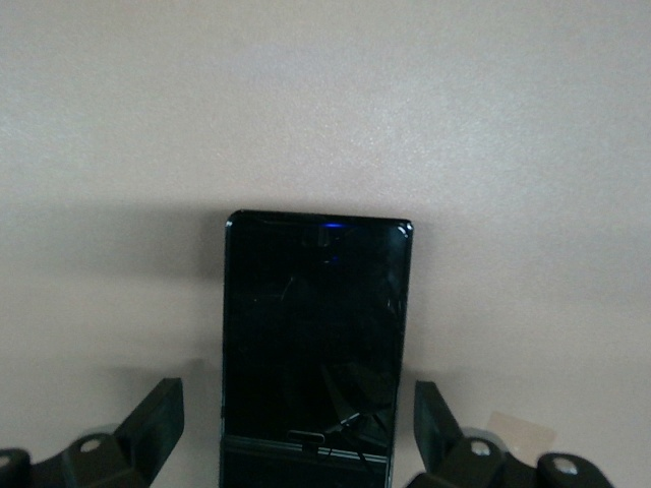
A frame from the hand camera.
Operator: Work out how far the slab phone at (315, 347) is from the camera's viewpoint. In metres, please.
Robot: 0.147
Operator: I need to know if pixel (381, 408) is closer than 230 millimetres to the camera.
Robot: Yes
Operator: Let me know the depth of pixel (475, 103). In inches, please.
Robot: 5.9
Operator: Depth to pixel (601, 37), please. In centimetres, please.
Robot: 14.5
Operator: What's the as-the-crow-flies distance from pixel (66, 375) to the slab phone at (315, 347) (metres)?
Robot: 0.113
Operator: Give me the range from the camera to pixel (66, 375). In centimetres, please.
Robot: 16.9
